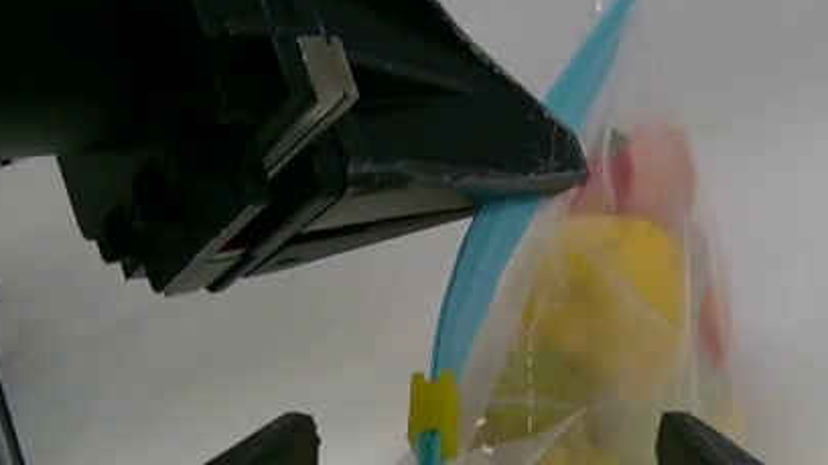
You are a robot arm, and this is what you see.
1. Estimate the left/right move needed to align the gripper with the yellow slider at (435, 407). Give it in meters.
0.011 left
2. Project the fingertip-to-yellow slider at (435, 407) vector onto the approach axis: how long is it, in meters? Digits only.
0.017
